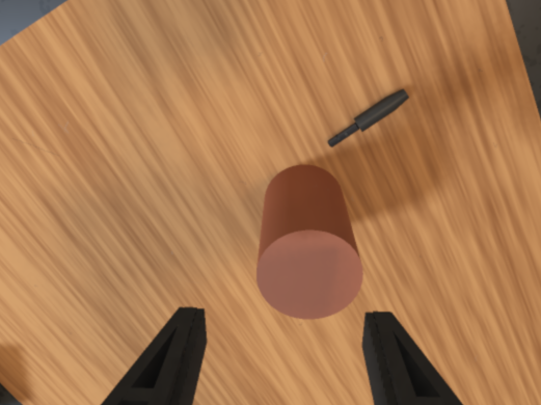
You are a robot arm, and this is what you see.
<question>How far back from the lens is the cylinder @ (307,245)? Round it.</question>
<answer>Around 15 cm</answer>
<question>How far back from the lens is the plug @ (372,115)? Round it.</question>
<answer>Around 18 cm</answer>
<question>How far back from the lens is the spot at (283,78)? Round it.</question>
<answer>Around 18 cm</answer>
<question>How far back from the lens is the spot at (324,349)? Round it.</question>
<answer>Around 24 cm</answer>
<question>How far back from the lens is the spot at (53,211)? Round it.</question>
<answer>Around 21 cm</answer>
<question>How far back from the lens is the spot at (499,111)? Round it.</question>
<answer>Around 19 cm</answer>
<question>Is the separation between the spot at (487,62) and the camera under 7.7 cm?</question>
<answer>No</answer>
<question>How far into the scene is the spot at (508,120), counting from the camera? Round it.</question>
<answer>Around 19 cm</answer>
